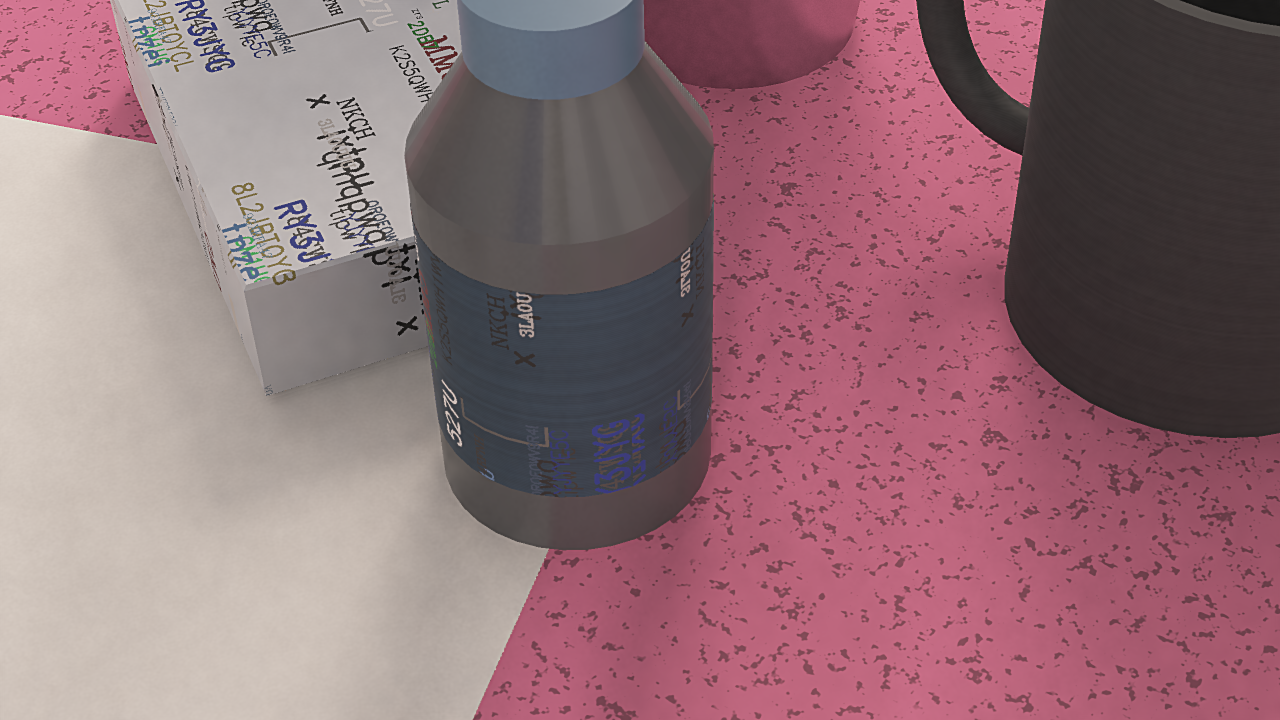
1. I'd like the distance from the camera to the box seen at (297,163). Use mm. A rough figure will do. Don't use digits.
Four hundred seven millimetres.
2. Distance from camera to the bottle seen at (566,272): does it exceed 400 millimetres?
No.
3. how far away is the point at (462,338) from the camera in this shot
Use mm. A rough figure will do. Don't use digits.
Three hundred forty millimetres.
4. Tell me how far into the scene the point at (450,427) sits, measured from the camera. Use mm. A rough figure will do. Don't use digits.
Three hundred sixty-four millimetres.
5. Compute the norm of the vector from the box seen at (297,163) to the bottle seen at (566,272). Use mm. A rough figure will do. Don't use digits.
One hundred seven millimetres.
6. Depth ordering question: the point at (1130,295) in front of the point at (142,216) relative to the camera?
Yes.
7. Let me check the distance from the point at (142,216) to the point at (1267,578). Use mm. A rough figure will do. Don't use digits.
Two hundred fifty-three millimetres.
